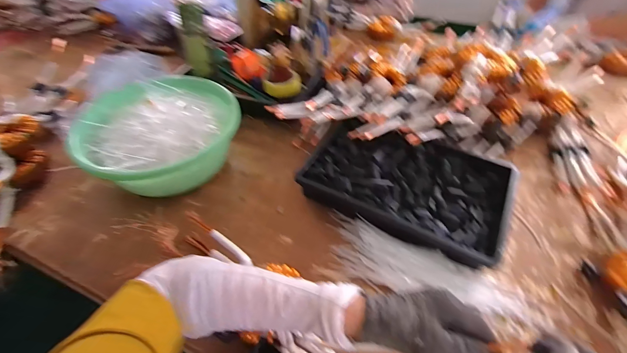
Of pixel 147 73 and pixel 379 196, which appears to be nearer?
pixel 379 196

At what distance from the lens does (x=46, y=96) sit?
2.506ft

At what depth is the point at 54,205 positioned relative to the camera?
63.9 centimetres

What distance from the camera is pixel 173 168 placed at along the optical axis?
54.7 cm

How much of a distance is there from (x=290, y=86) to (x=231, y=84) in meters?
0.18

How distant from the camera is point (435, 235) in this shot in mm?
511

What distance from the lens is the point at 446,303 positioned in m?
0.30

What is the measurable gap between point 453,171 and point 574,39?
0.73 meters

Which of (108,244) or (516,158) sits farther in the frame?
(516,158)

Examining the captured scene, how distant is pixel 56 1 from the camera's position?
1.12m

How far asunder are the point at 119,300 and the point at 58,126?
69.4 centimetres

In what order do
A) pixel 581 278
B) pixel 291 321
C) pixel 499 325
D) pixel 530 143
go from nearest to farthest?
1. pixel 291 321
2. pixel 499 325
3. pixel 581 278
4. pixel 530 143

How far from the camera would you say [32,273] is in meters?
0.57

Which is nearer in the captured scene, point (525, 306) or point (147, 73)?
point (525, 306)

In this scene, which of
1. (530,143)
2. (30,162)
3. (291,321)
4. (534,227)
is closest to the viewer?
(291,321)

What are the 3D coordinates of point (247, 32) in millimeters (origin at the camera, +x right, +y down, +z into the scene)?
(-218, -479, 1022)

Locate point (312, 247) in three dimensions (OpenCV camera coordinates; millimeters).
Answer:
(-2, 128, 557)

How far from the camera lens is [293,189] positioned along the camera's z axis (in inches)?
26.15

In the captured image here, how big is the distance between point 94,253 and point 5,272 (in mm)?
170

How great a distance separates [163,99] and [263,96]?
282 millimetres

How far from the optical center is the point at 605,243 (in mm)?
546

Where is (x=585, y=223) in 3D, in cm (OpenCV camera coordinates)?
(51.2, 8.9, 57.7)

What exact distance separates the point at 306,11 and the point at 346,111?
0.40m
